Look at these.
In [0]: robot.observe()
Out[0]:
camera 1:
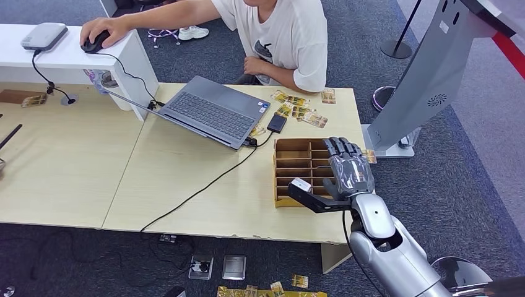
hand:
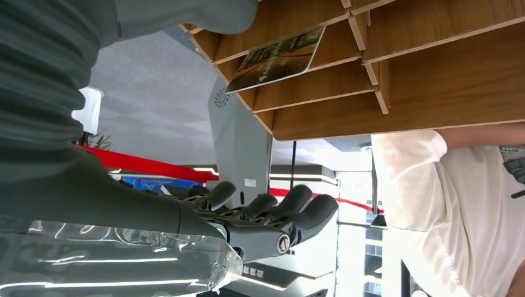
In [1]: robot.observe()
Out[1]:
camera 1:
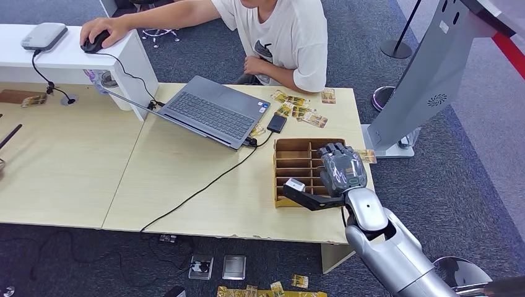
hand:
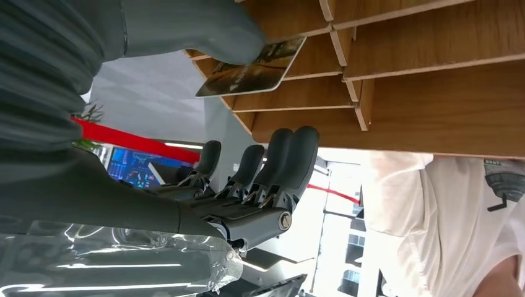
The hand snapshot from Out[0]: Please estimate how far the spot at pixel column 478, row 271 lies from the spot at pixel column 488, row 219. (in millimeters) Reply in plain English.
As the crow flies, the spot at pixel column 478, row 271 to the spot at pixel column 488, row 219 is 74 millimetres.

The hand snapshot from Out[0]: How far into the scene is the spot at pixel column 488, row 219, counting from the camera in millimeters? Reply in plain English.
The distance from the camera to the spot at pixel column 488, row 219 is 379 millimetres.

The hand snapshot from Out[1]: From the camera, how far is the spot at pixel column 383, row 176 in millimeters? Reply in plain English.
The camera sees the spot at pixel column 383, row 176 at a depth of 391 millimetres.

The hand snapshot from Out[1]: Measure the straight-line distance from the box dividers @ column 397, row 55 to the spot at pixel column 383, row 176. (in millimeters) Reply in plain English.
distance from the box dividers @ column 397, row 55 to the spot at pixel column 383, row 176 is roughly 312 millimetres

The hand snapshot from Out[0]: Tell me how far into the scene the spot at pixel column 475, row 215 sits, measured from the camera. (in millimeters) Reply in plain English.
Measured from the camera, the spot at pixel column 475, row 215 is 378 millimetres away.

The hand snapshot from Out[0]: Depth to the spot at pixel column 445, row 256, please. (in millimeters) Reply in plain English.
The distance between the lens and the spot at pixel column 445, row 256 is 370 millimetres.

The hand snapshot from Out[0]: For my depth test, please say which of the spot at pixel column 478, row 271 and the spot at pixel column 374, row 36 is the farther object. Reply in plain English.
Comparing the spot at pixel column 478, row 271 with the spot at pixel column 374, row 36, the object at greater depth is the spot at pixel column 478, row 271.

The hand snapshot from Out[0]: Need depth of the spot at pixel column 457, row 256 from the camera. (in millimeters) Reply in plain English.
From the lens, the spot at pixel column 457, row 256 is about 369 millimetres away.

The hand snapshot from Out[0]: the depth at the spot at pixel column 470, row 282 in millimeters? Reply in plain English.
The camera sees the spot at pixel column 470, row 282 at a depth of 365 millimetres.

